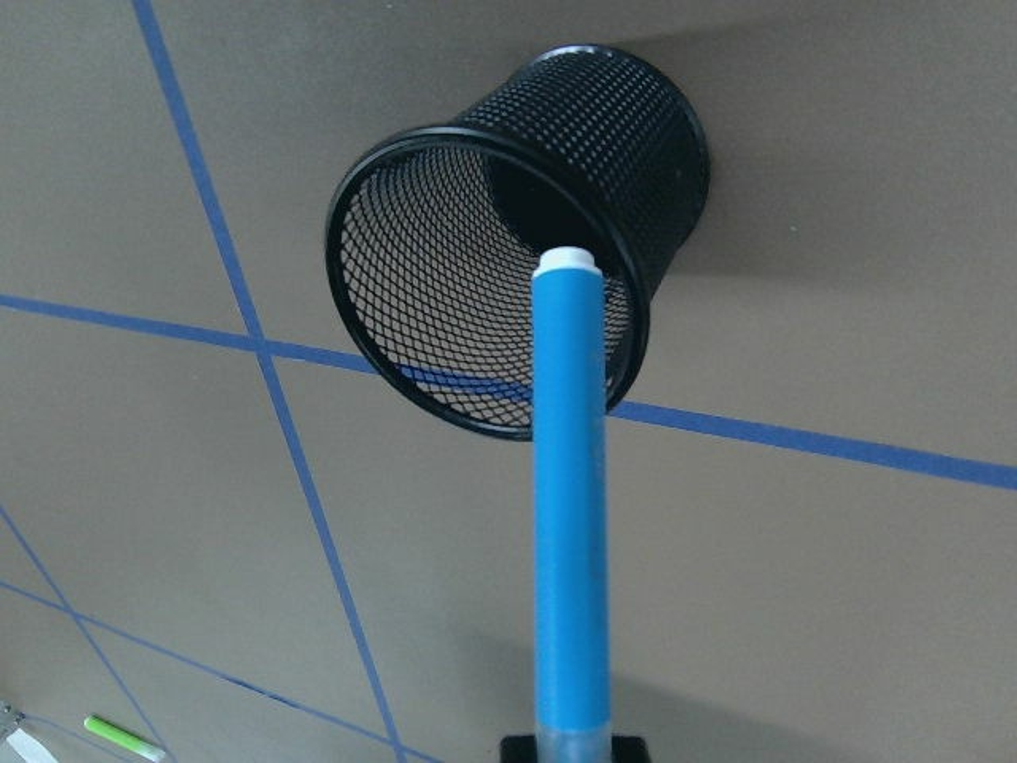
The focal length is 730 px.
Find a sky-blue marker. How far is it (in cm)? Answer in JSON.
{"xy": [574, 666], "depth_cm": 14.1}
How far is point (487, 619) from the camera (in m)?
0.452
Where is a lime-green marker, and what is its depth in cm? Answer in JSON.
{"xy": [100, 727], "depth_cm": 96.3}
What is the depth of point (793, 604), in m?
0.341
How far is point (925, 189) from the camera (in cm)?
22.1
